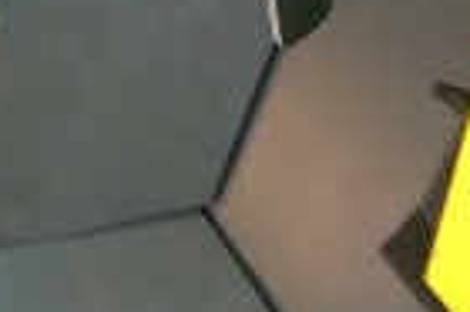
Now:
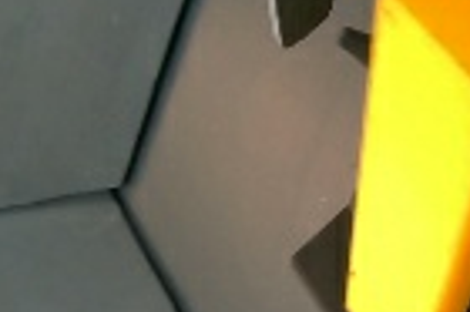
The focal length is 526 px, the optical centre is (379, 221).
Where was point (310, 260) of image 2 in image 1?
[393, 249]
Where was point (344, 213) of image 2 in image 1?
[417, 213]
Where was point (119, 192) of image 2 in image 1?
[207, 209]
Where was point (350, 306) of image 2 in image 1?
[429, 280]
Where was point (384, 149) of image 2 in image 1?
out of view
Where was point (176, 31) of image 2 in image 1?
[261, 76]
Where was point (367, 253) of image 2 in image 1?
[451, 236]
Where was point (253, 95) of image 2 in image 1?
[332, 125]
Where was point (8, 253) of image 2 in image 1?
[119, 262]
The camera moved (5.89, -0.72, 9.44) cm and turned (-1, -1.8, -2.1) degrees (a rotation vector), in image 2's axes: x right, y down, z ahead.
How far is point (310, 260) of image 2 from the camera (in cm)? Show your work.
Match in image 1: (393, 249)
Lens distortion: small, but non-square pixels can throw off triangulation
Depth by eye ≈ 28.1 cm
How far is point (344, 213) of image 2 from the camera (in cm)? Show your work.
Match in image 1: (417, 213)
Lens distortion: small
Without the rotation = (417, 213) rotated by (1, 1.8, 2.1) degrees = (434, 205)
Parallax in x = 434 − 344 = 90 px
Pixels from centre = 434 − 379 = 55 px
Depth = (focal length × move right − pixels from centre × move ahead) / parallax = (526 × 5.89 − 55 × 9.44) / 90 = (3098.14 − 519.2) / 90 = 2578.94 / 90 = 28.7 cm
